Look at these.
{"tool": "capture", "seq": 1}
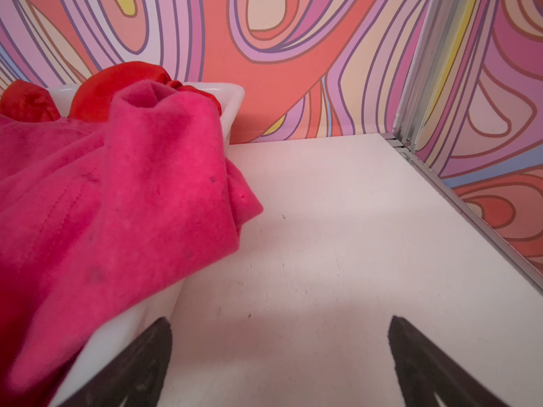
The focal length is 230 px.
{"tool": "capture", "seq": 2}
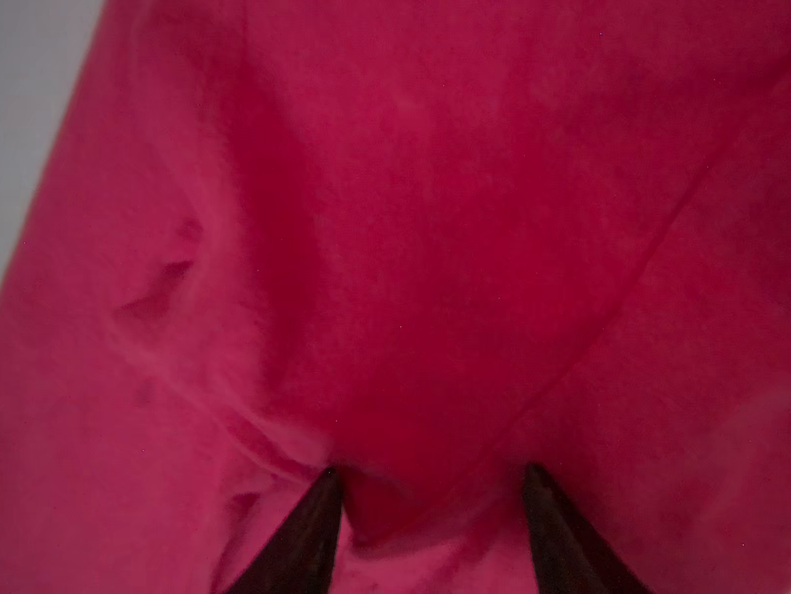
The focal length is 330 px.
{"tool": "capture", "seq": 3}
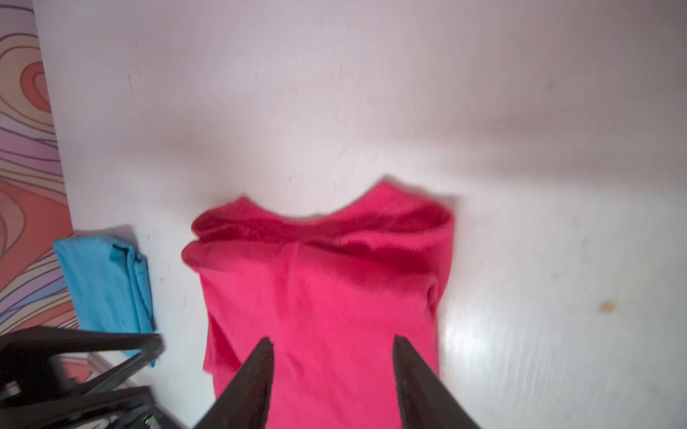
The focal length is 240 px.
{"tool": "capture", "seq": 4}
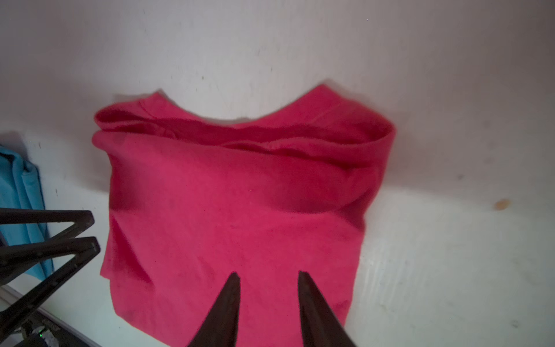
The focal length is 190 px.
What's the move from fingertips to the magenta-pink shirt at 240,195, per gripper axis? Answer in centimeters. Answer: Looks like 2.1 centimetres left, 0.7 centimetres up and 6.1 centimetres forward.
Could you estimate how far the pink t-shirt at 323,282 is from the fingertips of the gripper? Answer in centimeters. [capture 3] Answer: It measures 9.0 centimetres.
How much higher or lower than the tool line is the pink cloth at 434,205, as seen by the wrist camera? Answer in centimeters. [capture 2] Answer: I'd say 6.7 centimetres up.
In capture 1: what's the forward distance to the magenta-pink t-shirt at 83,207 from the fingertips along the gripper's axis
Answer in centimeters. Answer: Close to 5.1 centimetres.
